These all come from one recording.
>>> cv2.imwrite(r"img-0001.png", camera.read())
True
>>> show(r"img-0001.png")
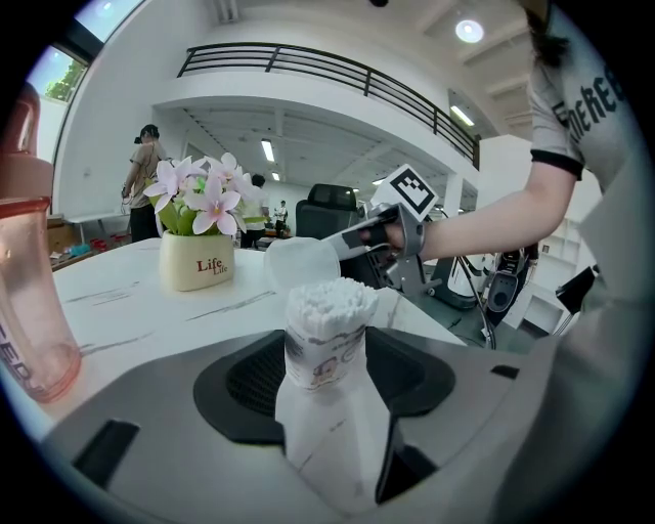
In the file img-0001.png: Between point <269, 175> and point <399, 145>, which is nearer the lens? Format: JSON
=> {"estimate": "point <399, 145>"}
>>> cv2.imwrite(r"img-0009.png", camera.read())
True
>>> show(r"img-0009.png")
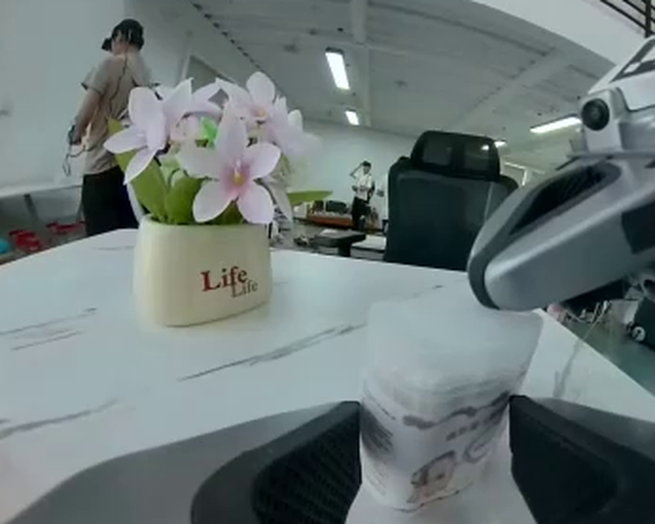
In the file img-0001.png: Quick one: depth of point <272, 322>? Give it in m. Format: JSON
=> {"estimate_m": 0.17}
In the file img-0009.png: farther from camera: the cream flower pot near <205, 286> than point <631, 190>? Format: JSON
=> {"estimate": true}
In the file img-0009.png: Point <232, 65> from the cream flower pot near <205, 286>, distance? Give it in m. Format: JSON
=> {"estimate_m": 4.56}
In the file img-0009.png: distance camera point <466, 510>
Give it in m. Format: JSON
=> {"estimate_m": 0.09}
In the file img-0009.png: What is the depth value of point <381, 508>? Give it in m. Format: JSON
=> {"estimate_m": 0.10}
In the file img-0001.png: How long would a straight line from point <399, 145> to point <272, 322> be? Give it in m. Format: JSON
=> {"estimate_m": 2.92}
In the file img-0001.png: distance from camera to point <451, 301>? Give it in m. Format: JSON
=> {"estimate_m": 1.93}
